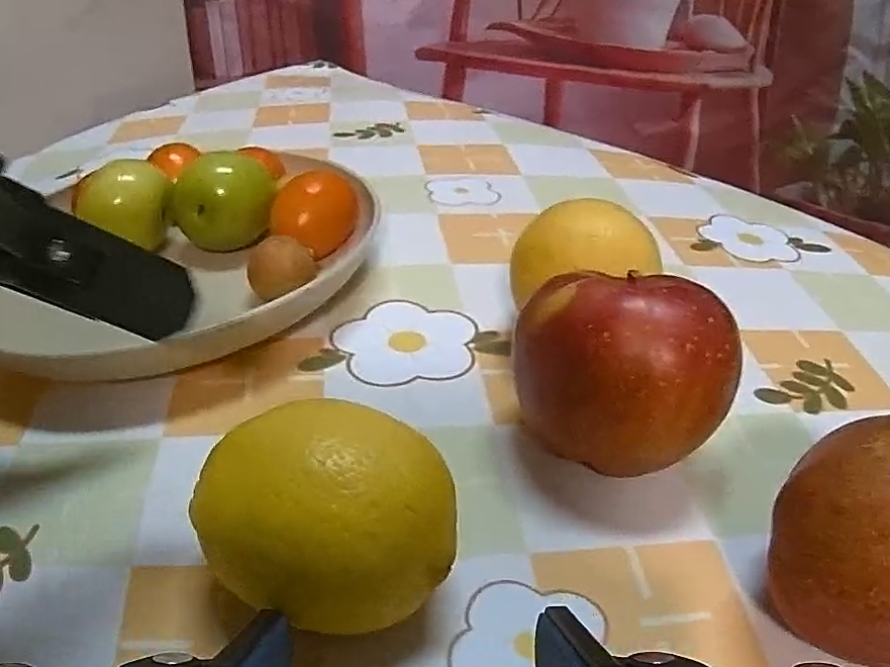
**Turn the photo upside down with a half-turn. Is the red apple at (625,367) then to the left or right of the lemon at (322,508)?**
Left.

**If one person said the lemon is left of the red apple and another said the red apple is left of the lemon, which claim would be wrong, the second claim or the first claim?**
The second claim.

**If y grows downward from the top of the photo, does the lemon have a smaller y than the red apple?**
No.

